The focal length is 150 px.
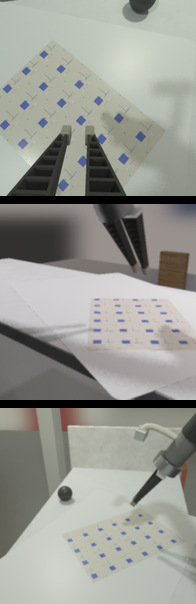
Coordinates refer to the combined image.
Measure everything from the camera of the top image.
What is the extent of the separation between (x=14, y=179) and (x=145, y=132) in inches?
9.76

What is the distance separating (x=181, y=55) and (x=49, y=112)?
29.9cm

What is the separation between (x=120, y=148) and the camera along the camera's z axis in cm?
27.1

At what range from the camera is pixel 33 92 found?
0.285 meters

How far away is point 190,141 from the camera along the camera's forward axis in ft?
0.933

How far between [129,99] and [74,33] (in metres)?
0.188

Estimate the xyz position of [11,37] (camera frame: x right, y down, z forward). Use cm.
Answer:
(-19.2, -13.4, 31.2)

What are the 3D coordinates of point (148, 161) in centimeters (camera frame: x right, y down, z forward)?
(8.9, 11.4, 27.0)

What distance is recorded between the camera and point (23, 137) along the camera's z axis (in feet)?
0.863

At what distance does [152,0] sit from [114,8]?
0.268ft

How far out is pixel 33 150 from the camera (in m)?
0.259

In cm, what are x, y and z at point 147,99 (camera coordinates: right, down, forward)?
(9.6, 0.2, 29.8)

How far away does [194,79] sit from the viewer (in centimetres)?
31.6

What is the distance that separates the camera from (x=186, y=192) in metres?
0.263

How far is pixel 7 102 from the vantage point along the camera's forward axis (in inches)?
10.87

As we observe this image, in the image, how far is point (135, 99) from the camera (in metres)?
0.297
